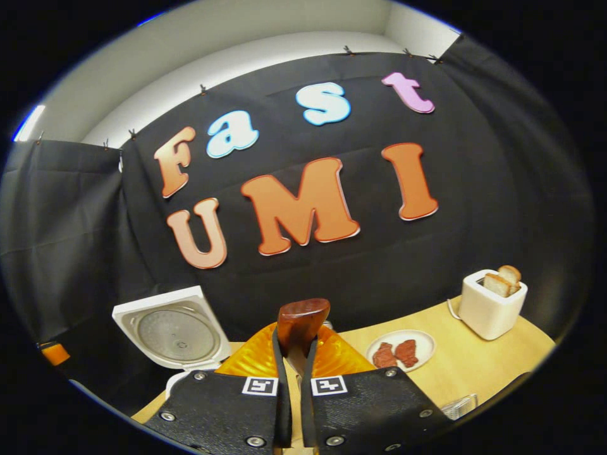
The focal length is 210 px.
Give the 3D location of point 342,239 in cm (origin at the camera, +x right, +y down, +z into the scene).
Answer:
(13.3, 4.8, 68.1)

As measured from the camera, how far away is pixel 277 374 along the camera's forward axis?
65mm

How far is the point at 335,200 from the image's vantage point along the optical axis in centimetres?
67.0

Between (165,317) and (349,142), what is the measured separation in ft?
2.586

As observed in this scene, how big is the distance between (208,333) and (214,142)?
0.783m

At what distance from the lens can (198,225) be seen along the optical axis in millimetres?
757

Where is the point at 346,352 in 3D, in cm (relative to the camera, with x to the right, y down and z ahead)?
(2.3, 7.3, 8.3)

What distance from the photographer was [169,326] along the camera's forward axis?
0.301 meters

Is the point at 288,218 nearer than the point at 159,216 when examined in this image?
Yes

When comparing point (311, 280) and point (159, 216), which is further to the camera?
point (159, 216)

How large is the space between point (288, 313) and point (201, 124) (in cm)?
96.8

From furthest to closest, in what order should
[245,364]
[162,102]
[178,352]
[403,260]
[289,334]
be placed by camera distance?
[162,102]
[403,260]
[178,352]
[289,334]
[245,364]

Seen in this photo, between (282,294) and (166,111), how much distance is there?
48.98 inches

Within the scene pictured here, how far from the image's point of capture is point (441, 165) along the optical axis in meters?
0.604

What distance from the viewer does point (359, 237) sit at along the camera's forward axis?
67.2 centimetres

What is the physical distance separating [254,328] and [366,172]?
849mm

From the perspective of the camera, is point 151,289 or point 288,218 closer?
point 288,218

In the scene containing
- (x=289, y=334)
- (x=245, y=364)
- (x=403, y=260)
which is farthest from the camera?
(x=403, y=260)

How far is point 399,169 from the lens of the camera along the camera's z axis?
632 millimetres

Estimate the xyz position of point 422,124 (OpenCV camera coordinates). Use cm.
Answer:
(48.1, -46.4, 59.7)

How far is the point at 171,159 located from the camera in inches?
29.61

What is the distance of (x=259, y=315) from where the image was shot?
0.759 m

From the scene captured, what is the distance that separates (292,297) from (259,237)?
28.8 centimetres
